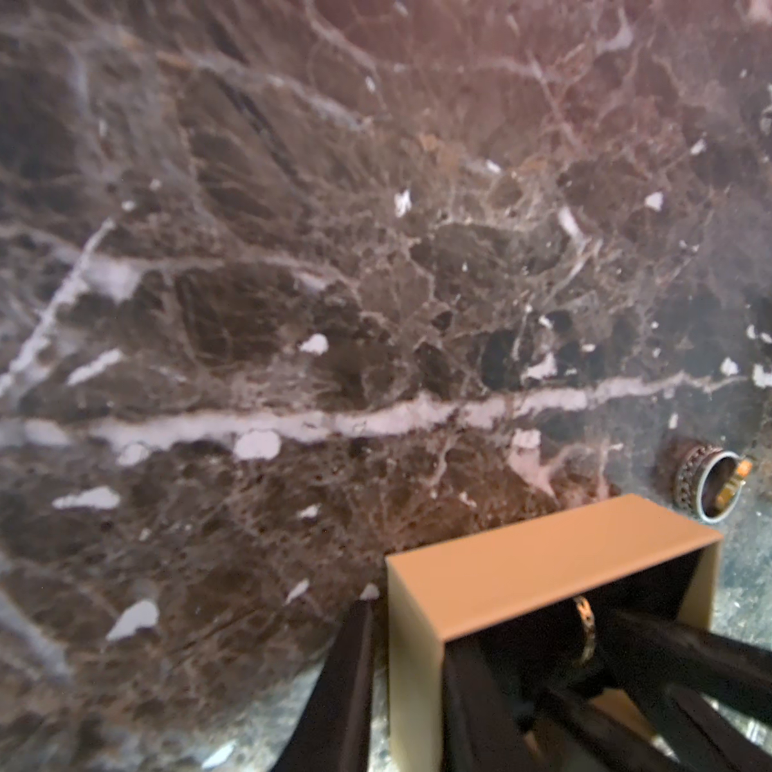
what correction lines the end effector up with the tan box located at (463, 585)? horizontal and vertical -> right: 0.5 inches and up: 0.5 inches
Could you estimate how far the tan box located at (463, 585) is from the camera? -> 3.4 inches
